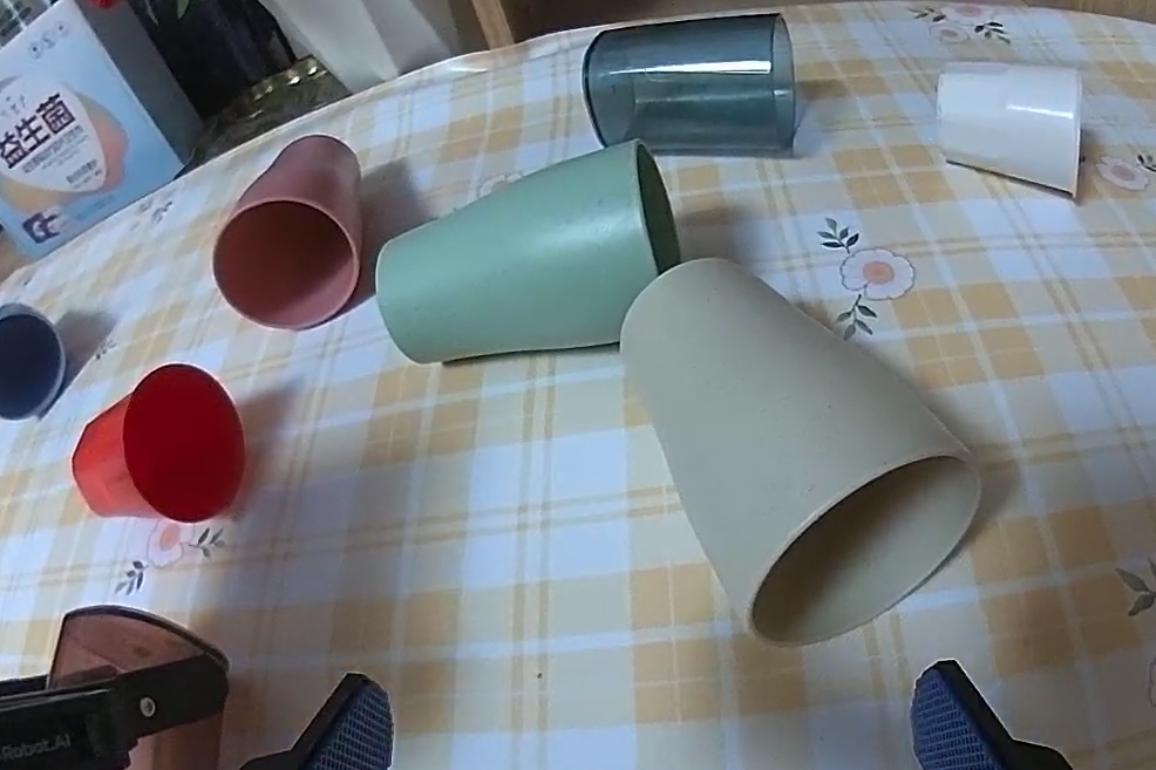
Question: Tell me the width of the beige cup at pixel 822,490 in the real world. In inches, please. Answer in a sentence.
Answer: The physical width of the beige cup at pixel 822,490 comes out to 2.4 inches.

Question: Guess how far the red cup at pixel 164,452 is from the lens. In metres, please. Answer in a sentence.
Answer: The distance between the lens and the red cup at pixel 164,452 is 0.238 metres.

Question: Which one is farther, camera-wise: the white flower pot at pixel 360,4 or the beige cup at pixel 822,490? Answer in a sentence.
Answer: Comparing how far the white flower pot at pixel 360,4 and the beige cup at pixel 822,490 are from the camera, the farther is the white flower pot.

